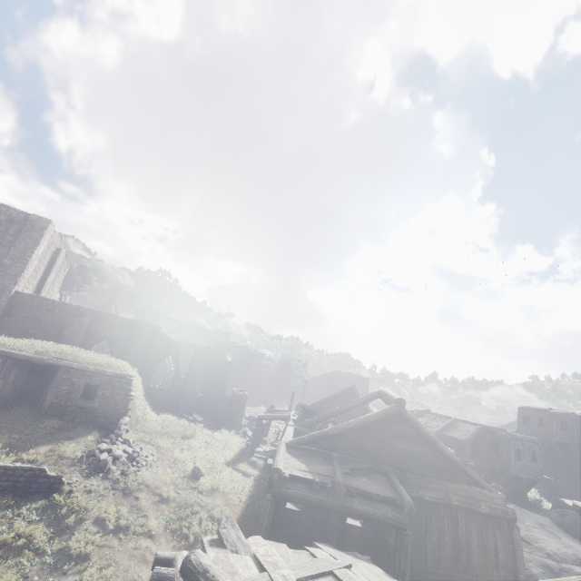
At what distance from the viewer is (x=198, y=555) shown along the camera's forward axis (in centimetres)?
502

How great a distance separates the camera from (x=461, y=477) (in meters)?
11.8

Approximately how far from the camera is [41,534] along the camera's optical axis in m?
8.97

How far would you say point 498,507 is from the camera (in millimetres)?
11320

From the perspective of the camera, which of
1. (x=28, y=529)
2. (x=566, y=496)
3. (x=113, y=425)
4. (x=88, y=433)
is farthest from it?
(x=566, y=496)

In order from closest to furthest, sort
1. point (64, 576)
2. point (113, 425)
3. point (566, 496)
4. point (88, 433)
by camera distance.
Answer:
point (64, 576)
point (88, 433)
point (113, 425)
point (566, 496)

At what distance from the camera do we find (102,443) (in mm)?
13508

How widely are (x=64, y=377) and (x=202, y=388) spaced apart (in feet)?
57.2

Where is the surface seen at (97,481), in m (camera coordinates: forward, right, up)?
(11.71, -7.78, -7.70)

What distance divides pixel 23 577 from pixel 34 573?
9.8 inches

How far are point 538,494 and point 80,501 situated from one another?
39.7 meters

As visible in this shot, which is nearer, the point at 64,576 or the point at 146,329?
the point at 64,576

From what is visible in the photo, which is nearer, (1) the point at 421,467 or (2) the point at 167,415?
(1) the point at 421,467

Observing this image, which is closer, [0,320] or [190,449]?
[190,449]

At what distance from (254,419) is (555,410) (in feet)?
105

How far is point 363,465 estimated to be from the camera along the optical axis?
11602 mm

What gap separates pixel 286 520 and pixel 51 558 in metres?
7.45

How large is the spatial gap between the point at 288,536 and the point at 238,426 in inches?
666

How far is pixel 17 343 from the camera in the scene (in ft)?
52.9

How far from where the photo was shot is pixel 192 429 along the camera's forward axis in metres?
19.6

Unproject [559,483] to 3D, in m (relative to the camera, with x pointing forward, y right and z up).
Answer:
(29.42, 27.26, -19.54)

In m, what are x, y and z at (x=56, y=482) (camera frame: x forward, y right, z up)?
(10.69, -8.60, -7.06)

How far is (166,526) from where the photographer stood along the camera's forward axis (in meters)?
10.9
